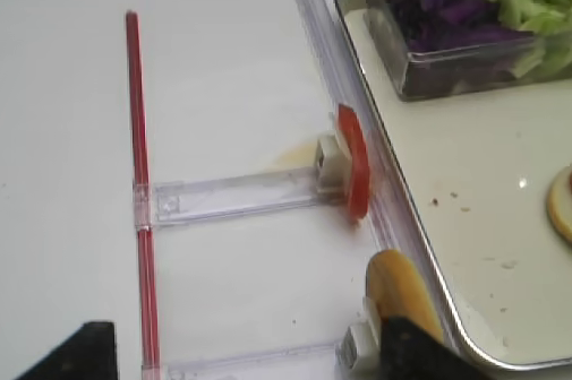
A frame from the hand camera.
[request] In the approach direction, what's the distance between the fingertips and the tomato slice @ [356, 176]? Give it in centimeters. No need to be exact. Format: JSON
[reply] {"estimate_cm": 24}
